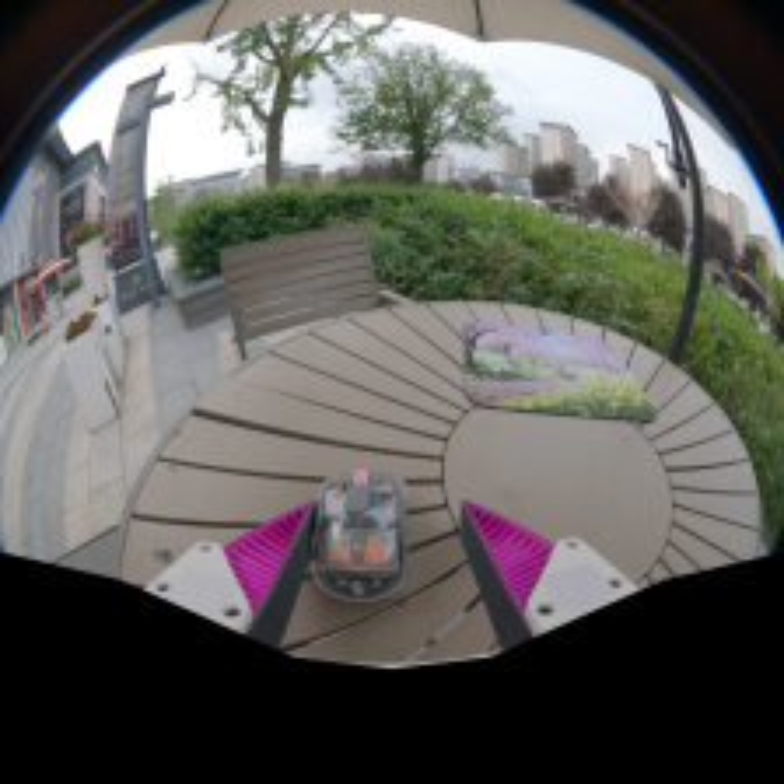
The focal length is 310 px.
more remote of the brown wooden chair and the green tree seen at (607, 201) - The green tree.
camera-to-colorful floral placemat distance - 0.368 meters.
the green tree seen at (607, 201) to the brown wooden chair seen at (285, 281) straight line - 6.159 meters.
